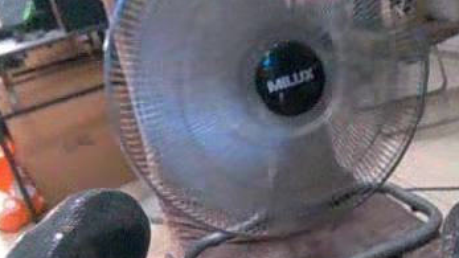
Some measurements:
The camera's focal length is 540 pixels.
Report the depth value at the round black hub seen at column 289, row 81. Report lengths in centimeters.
Measured from the camera, the round black hub seen at column 289, row 81 is 69.1 cm away.
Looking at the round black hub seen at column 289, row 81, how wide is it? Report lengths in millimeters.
For the round black hub seen at column 289, row 81, the width is 93 mm.
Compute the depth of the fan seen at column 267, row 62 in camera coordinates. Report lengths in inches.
The estimated depth of the fan seen at column 267, row 62 from the camera is 27.1 in.
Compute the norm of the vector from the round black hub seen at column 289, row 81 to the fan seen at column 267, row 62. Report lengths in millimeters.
The estimated distance from the fan seen at column 267, row 62 to the round black hub seen at column 289, row 81 is 36 mm.
